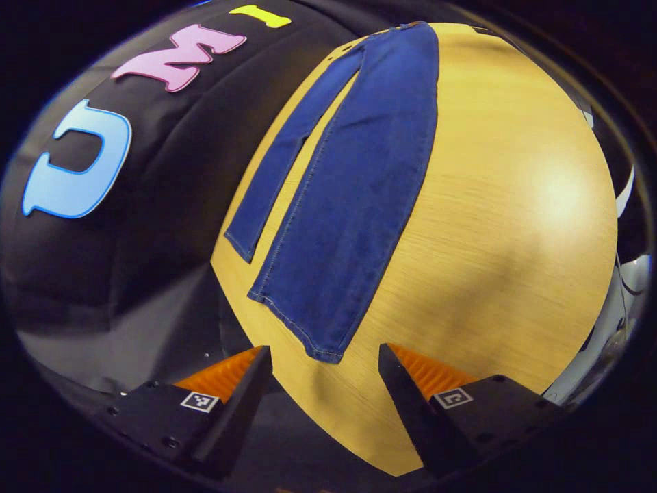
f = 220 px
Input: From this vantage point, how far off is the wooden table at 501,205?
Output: Around 12.5 centimeters.
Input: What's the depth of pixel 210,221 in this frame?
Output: Around 55.7 centimeters.
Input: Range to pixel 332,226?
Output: Around 24.4 centimeters.
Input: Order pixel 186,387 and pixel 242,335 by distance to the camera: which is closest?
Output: Pixel 186,387.
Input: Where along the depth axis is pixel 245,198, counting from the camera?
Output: Around 47.7 centimeters.
